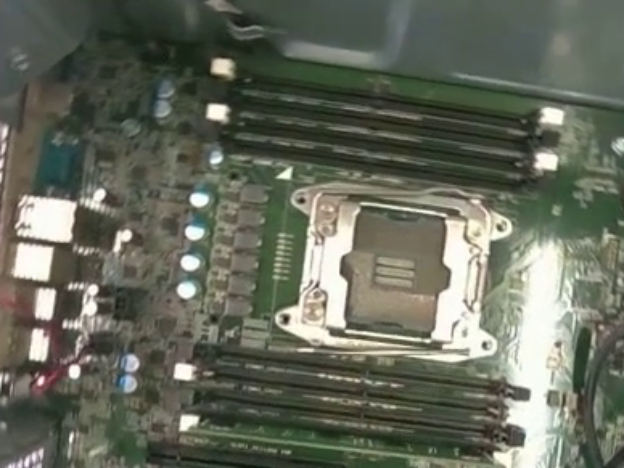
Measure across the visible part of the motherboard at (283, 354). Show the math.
Actual span ≈ 25.4 cm
Opposite edges: (28, 354), (587, 354)
Span in the image = 587 - 28 = 559 px
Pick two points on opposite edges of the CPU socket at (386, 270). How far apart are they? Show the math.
Actual span ≈ 8.3 cm
Opposite edges: (305, 260), (484, 282)
Span in the image = √((484 - 305)² + (282 - 260)²) = 180 px
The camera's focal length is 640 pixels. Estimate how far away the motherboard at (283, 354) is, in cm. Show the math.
Distance from the camera = focal length × actual span / span in the image = 640 × 25.4 / 559 = 29.1 cm
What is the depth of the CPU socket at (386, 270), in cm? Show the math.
Distance from the camera = focal length × actual span / span in the image = 640 × 8.3 / 180 = 29.5 cm
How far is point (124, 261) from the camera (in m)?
0.290
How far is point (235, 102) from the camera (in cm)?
28.3
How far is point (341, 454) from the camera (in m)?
0.294
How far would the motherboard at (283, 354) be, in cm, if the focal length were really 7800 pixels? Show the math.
Distance from the camera = focal length × actual span / span in the image = 7800 × 25.4 / 559 = 354.4 cm
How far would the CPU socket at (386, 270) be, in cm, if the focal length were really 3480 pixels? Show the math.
Distance from the camera = focal length × actual span / span in the image = 3480 × 8.3 / 180 = 160.5 cm
